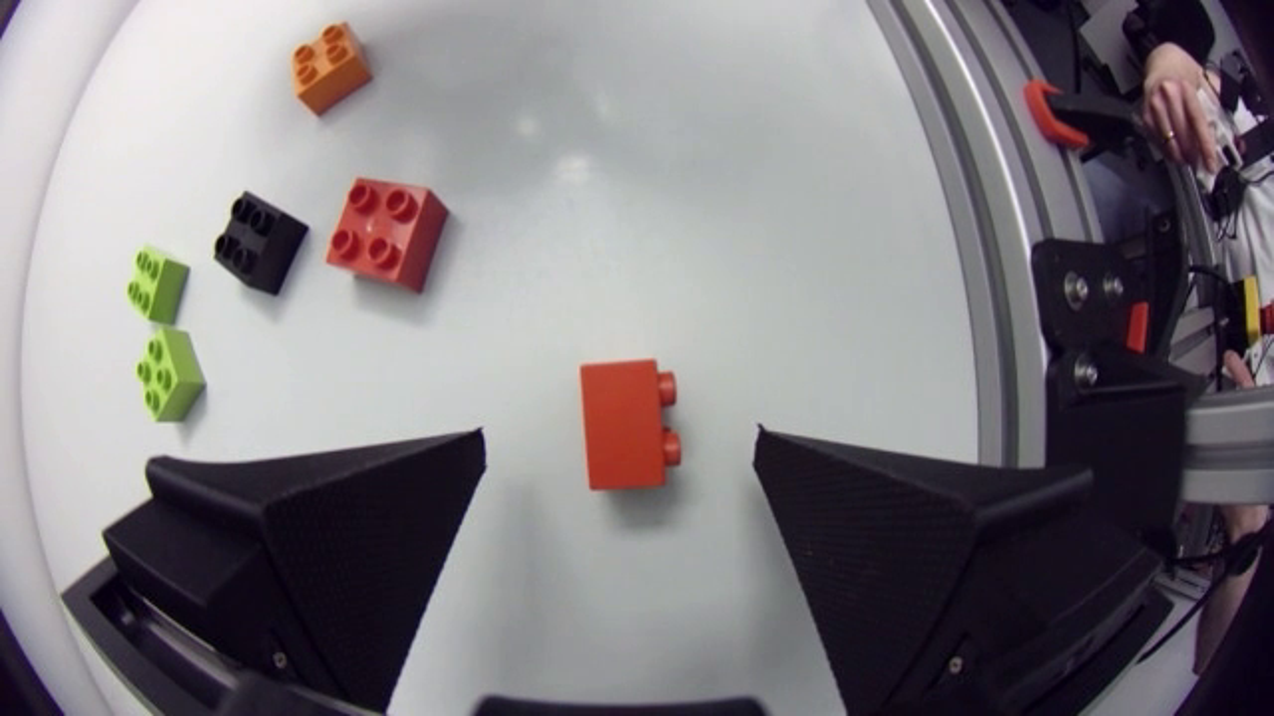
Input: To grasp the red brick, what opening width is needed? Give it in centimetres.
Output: 2.0 centimetres.
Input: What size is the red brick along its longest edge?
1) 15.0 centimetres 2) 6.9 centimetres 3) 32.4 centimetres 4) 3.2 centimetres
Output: 4
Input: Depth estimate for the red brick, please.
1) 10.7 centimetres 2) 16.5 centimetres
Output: 1
